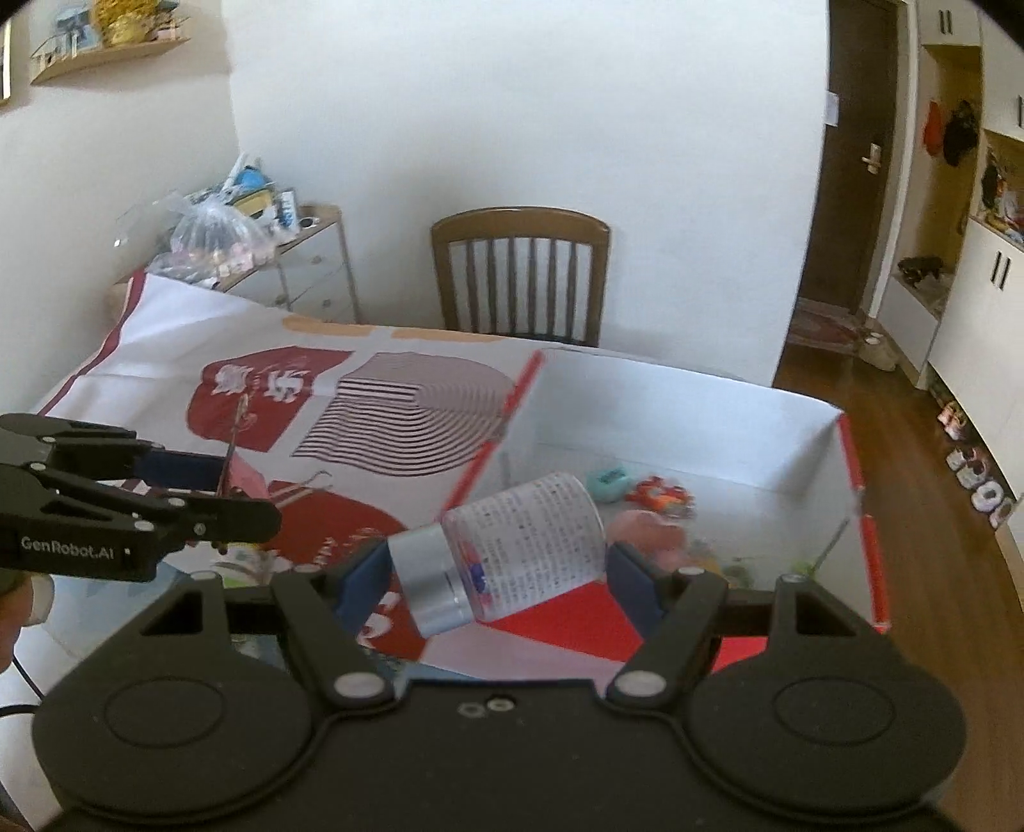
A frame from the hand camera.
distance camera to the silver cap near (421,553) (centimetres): 13
